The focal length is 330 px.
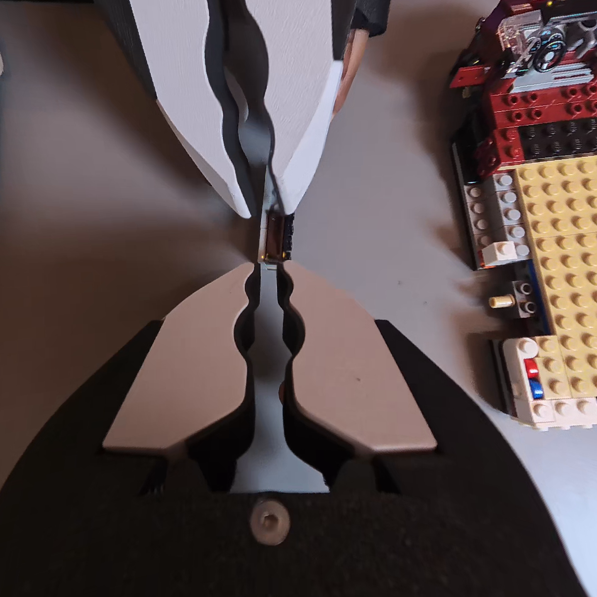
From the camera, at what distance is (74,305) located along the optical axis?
0.536 feet

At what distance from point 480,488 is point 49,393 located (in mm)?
183

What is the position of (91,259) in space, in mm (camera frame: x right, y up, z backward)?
(-110, 21, -167)

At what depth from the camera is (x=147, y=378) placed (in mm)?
75

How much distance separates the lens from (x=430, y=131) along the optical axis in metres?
0.177

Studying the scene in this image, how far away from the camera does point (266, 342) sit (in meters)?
0.161

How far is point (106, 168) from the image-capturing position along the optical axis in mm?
174

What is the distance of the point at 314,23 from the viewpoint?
10.0 centimetres

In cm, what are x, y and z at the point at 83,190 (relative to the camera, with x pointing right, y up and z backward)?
(-11.9, 6.0, -17.2)

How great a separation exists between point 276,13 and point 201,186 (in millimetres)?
91

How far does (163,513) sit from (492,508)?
5.3cm

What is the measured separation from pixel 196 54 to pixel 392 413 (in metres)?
0.124

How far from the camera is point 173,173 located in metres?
0.174

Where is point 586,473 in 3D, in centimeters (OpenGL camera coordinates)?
(11.9, -7.3, -15.4)

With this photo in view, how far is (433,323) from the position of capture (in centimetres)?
16.3

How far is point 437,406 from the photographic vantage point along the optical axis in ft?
0.246

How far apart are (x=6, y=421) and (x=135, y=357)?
0.136 m
